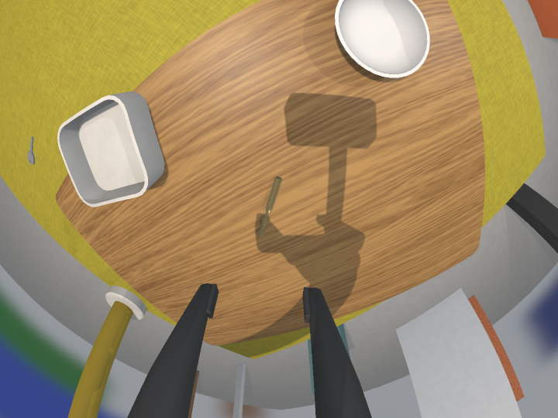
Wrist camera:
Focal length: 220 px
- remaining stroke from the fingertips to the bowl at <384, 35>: 12.4cm
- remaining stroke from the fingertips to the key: 11.9cm
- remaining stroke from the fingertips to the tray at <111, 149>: 12.1cm
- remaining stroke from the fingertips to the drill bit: 12.0cm
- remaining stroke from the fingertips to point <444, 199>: 13.0cm
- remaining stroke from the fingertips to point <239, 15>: 12.6cm
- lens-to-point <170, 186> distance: 22.6cm
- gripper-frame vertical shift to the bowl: 16.3cm up
